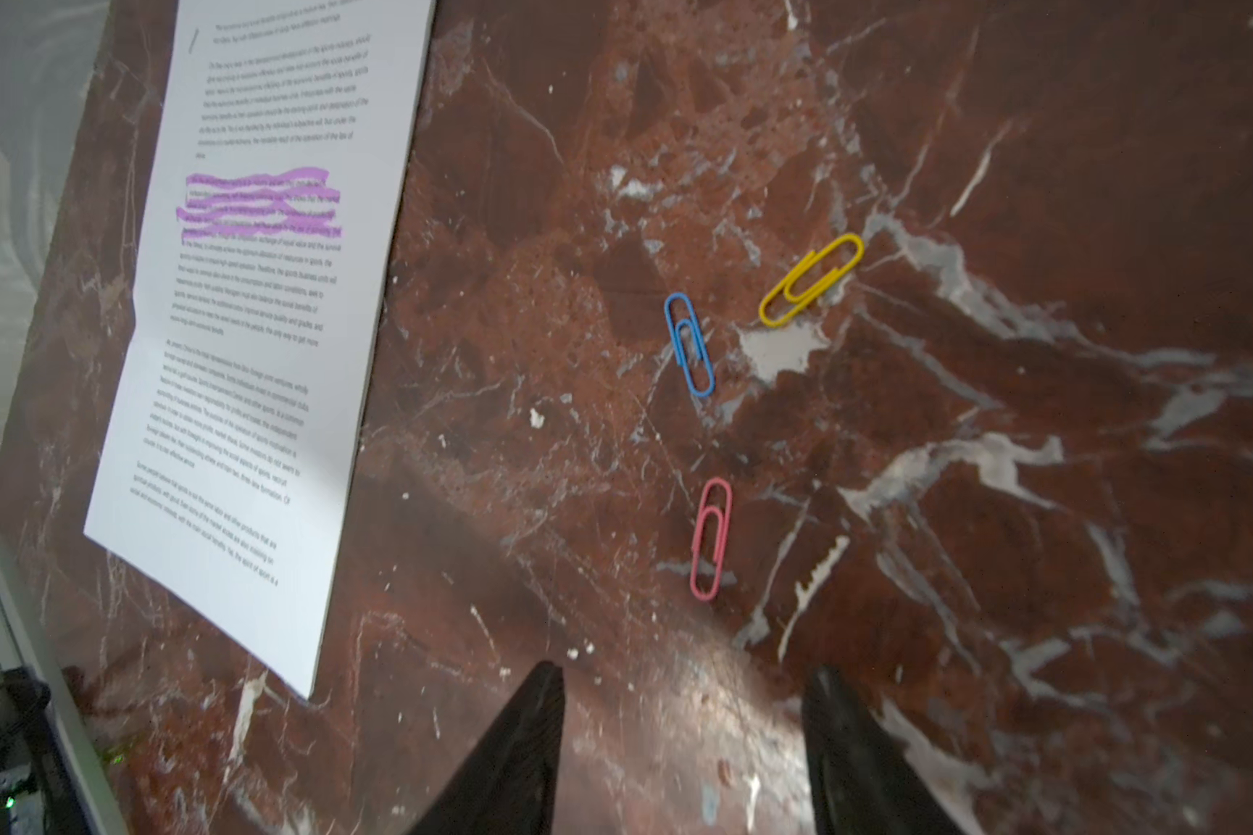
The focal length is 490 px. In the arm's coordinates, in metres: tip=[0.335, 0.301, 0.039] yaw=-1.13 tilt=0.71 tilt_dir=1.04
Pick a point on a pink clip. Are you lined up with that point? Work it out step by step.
Pink clip: at (711, 540)
Going straight down, the gripper lands at: (735, 636)
Error right in the picture ≈ -0.007 m
Error up in the picture ≈ 0.021 m
Picture right, in the arm's axes = (cos(yaw), sin(yaw)) = (cos(-1.13), sin(-1.13)) = (0.427, -0.904)
Picture up, in the arm's axes = (-sin(yaw), cos(yaw)) = (0.904, 0.427)
Move = error right · picture right + error up · picture up = -0.007 · (0.427, -0.904) + 0.021 · (0.904, 0.427) = (0.016, 0.015) m
New position = tip + move = (0.335, 0.301) + (0.016, 0.015) = (0.351, 0.316) m
Distance to move = √(0.016² + 0.015²) = 0.022 m
Lined up (within 0.02 m)? 0.022 ≥ 0.02, so no
